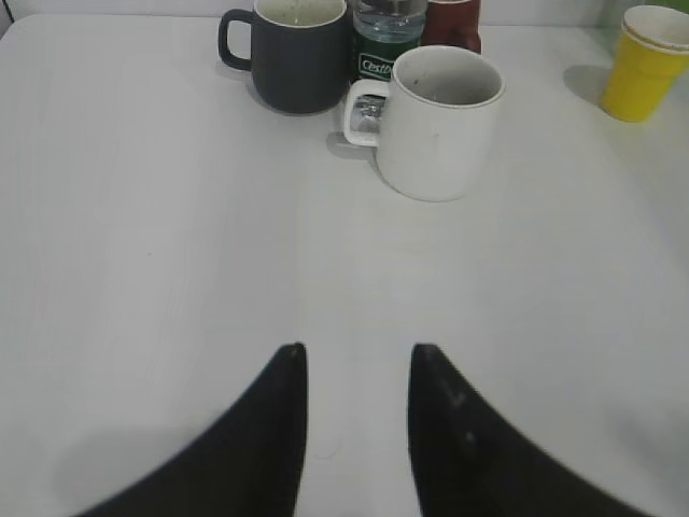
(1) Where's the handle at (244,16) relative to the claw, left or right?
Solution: left
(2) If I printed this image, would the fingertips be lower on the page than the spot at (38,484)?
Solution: no
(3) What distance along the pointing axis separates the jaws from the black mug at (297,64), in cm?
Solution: 36.6 centimetres
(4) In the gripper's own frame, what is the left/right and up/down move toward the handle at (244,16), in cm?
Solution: 9.2 centimetres left and 8.8 centimetres up
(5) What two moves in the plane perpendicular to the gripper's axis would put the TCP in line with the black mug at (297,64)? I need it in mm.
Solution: 44 millimetres left and 51 millimetres up
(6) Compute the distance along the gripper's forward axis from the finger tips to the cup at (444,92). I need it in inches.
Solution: 13.5 inches
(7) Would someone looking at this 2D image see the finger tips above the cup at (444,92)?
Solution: no
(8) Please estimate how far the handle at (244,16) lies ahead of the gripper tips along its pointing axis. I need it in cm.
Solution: 40.2 centimetres
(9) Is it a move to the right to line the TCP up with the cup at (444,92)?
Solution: yes
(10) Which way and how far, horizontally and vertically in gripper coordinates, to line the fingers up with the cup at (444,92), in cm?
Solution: 7.6 centimetres right and 3.0 centimetres up
